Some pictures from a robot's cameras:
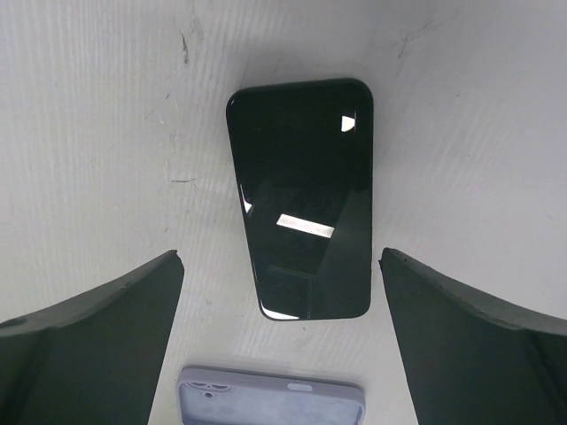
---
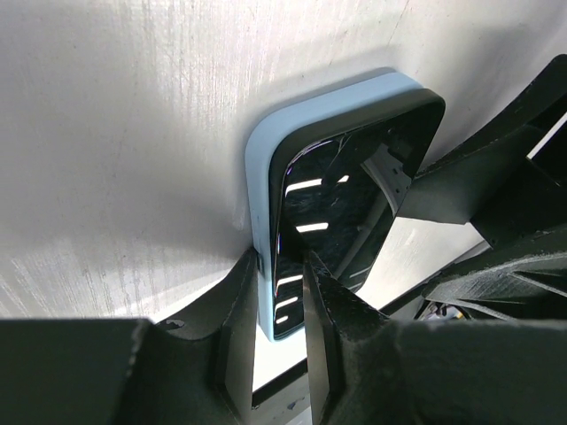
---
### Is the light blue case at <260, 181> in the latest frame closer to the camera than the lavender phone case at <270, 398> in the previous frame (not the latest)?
yes

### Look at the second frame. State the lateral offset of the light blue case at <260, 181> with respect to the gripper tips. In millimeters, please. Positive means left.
+6

